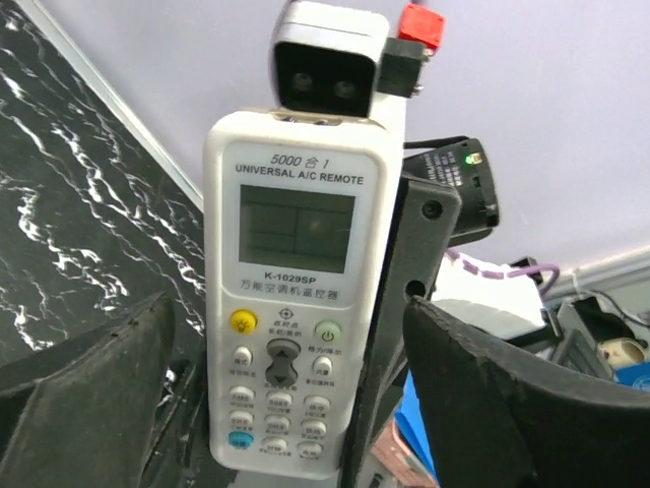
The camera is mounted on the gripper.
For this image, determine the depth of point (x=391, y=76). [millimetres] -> About 171 millimeters.
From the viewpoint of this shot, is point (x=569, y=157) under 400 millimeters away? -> No
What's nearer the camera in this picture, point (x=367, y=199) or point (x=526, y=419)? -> Point (x=526, y=419) is closest.
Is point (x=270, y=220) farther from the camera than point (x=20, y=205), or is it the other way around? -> Point (x=20, y=205) lies farther out.
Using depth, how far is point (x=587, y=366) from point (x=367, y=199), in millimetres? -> About 855 millimeters, straight-line.
